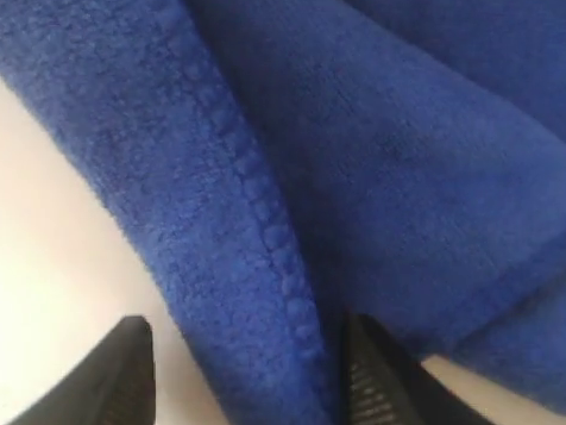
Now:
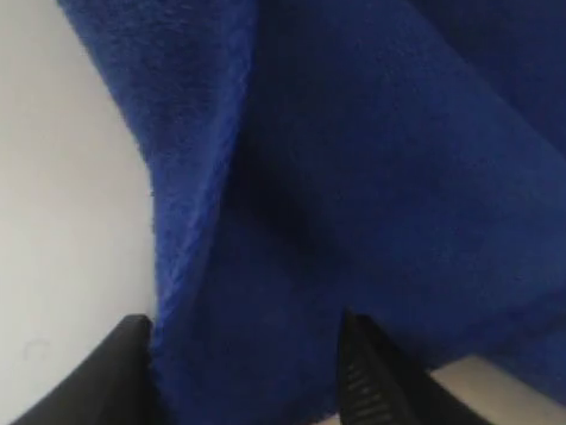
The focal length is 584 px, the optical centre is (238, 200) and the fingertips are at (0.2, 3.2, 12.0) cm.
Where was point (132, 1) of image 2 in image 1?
[40, 34]
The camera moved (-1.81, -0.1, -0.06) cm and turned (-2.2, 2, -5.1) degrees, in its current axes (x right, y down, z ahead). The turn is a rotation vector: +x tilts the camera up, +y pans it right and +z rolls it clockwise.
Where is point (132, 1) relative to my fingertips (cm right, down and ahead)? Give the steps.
In image 1: (40, 34)
Lens distortion: small
Without the rotation = (40, 34) rotated by (2.2, -2, 5.1) degrees = (31, -11)
Disparity in x = 31 - 132 = -101 px
Pixels from centre = 31 - 238 = -207 px
Depth = (focal length * move right - pixels from centre * move ahead) / disparity = (584 * (-1.81) - (-207) * (-0.06)) / (-101) = (-1057.04 - 12.42) / (-101) = -1069.46 / (-101) = 10.6 cm
Right of the camera = (x - centre x) * depth / focal length = (132 - 238) * 10.6 / 584 = -1.9 cm
Down from the camera = (y - centre y) * depth / focal length = (1 - 200) * 10.6 / 584 = -3.6 cm
From the fingertips = (right, down, depth) - fingertips = (-1.9, -3.6, 10.6) - (0.2, 3.2, 12.0) = (-2.1, -6.8, -1.4) cm
Is that point where the fingertips would close? no
